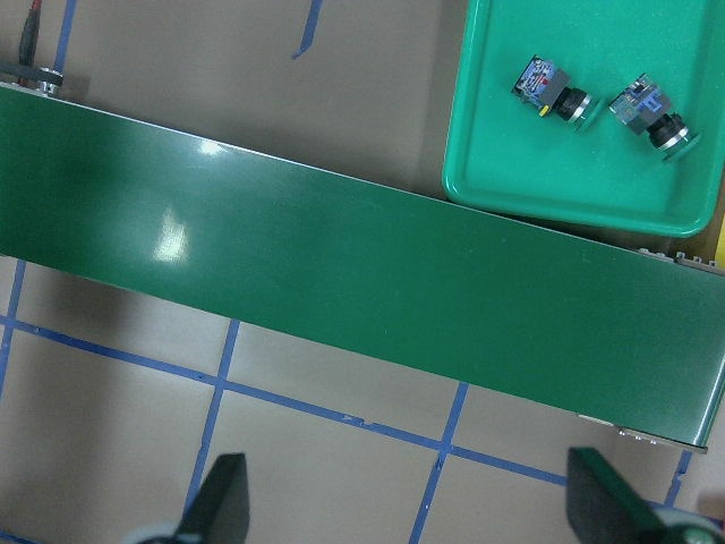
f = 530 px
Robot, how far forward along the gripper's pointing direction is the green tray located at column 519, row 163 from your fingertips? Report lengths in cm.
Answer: approx. 36.8 cm
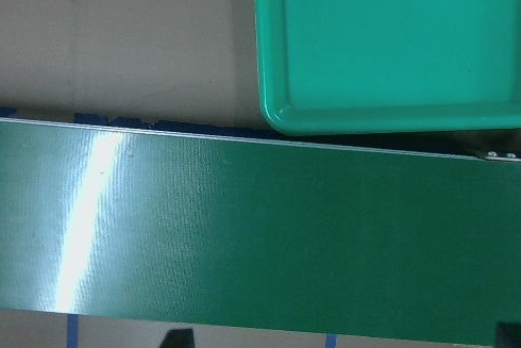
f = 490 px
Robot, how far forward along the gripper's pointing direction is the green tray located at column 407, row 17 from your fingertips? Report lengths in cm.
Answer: approx. 28.2 cm
